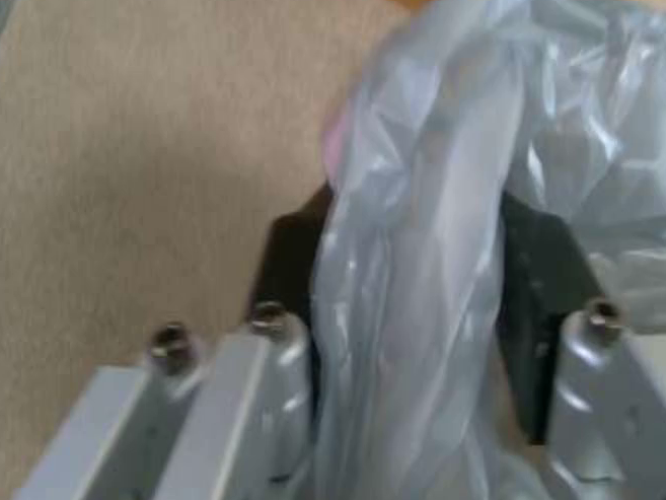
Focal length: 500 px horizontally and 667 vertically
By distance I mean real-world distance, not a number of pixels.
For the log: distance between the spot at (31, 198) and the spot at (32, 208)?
approximately 0.5 cm
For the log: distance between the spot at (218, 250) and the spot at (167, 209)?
approximately 4.0 cm
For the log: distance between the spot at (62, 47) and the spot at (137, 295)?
approximately 14.4 cm
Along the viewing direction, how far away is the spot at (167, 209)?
approximately 34.2 cm
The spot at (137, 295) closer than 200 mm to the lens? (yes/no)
no
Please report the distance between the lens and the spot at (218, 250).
approximately 34.9 cm
